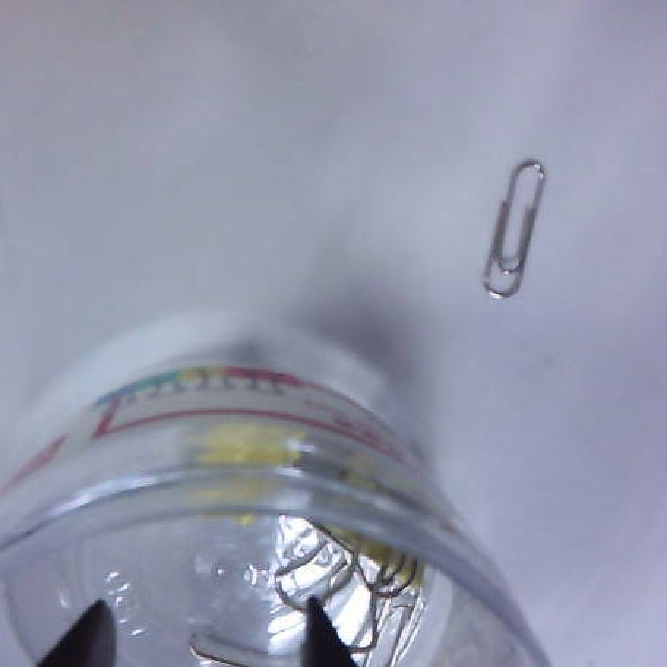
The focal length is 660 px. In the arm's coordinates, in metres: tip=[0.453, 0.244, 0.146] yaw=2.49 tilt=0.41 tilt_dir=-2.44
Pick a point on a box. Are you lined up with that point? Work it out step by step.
Box: at (240, 490)
Spot straight below the gripper: (217, 487)
Offset right in the picture ≈ 0.005 m
Offset up in the picture ≈ -0.001 m
Picture right, in the arm's axes = (cos(yaw), sin(yaw)) = (cos(2.49), sin(2.49)) = (-0.795, 0.606)
Picture up, in the arm's axes = (-sin(yaw), cos(yaw)) = (-0.606, -0.795)
Move = offset right × picture right + offset up × picture up = 0.005 × (-0.795, 0.606) + (-0.001) × (-0.606, -0.795) = (-0.003, 0.004) m
New position = tip + move = (0.453, 0.244) + (-0.003, 0.004) = (0.450, 0.248) m
Length of the move = √((-0.003)² + 0.004²) = 0.005 m
Lined up (within 0.02 m)? 0.005 < 0.02, so yes
